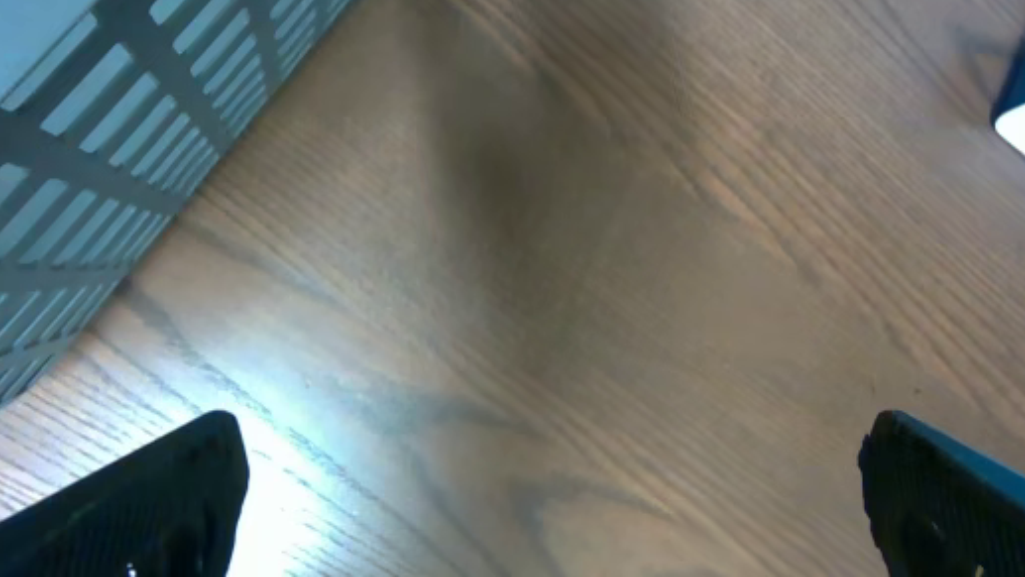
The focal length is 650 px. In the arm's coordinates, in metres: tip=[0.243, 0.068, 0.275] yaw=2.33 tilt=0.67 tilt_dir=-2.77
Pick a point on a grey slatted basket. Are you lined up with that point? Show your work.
Grey slatted basket: pixel (42, 207)
Where the gripper would land, going straight down: (399, 353)
Offset right in the picture ≈ -0.114 m
Offset up in the picture ≈ 0.049 m
Picture right, in the arm's axes = (cos(yaw), sin(yaw)) = (cos(2.33), sin(2.33)) = (-0.688, 0.725)
Picture up, in the arm's axes = (-sin(yaw), cos(yaw)) = (-0.725, -0.688)
Move = offset right * picture right + offset up * picture up = -0.114 * (-0.688, 0.725) + 0.049 * (-0.725, -0.688) = (0.043, -0.116) m
Goal = tip + move = (0.243, 0.068) + (0.043, -0.116) = (0.286, -0.048) m
Length of the move = sqrt(0.043^2 + (-0.116)^2) = 0.124 m
Lined up (within 0.02 m)? 0.124 >= 0.02, so no
